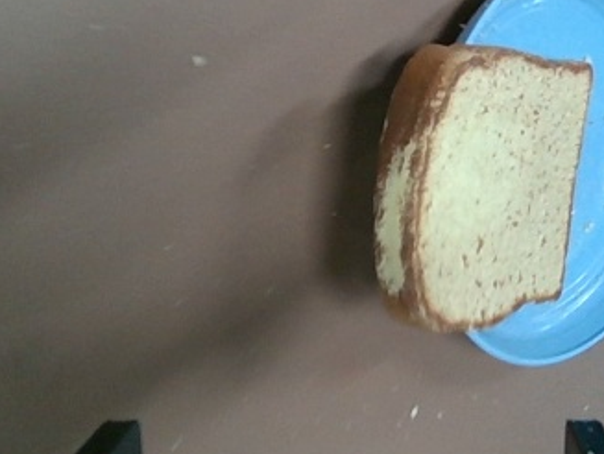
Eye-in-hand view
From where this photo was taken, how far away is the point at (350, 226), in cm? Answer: Roughly 28.8 cm from the viewpoint.
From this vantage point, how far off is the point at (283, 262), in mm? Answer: That's 276 mm.
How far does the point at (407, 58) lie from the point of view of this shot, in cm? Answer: Estimated at 28.4 cm.
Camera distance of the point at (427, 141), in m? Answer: 0.225 m.
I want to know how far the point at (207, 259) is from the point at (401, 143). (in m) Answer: 0.080 m or so.
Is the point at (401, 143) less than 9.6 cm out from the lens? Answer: no
